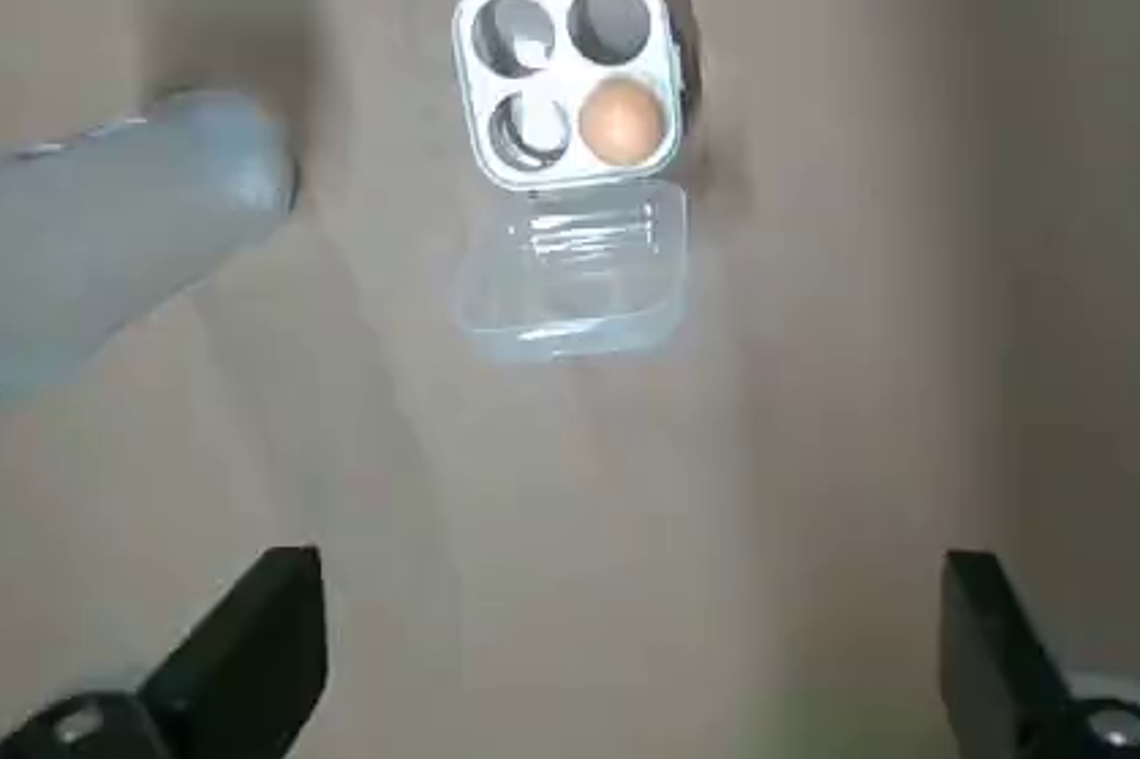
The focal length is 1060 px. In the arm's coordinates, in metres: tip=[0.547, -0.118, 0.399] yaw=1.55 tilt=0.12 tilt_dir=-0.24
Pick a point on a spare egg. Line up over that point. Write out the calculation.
Spare egg: at (618, 121)
Spot straight below the gripper: (712, 136)
Gap right in the image ≈ -0.041 m
Gap up in the image ≈ 0.016 m
Image right, in the arm's axes = (cos(yaw), sin(yaw)) = (cos(1.55), sin(1.55)) = (0.021, 1.000)
Image up, in the arm's axes = (-sin(yaw), cos(yaw)) = (-1.000, 0.021)
Move = gap right * image right + gap up * image up = -0.041 * (0.021, 1.000) + 0.016 * (-1.000, 0.021) = (-0.017, -0.041) m
Goal = tip + move = (0.547, -0.118) + (-0.017, -0.041) = (0.530, -0.159) m
Length of the move = sqrt((-0.017)^2 + (-0.041)^2) = 0.044 m
Lined up to begin with (within 0.02 m)? 0.044 >= 0.02, so no
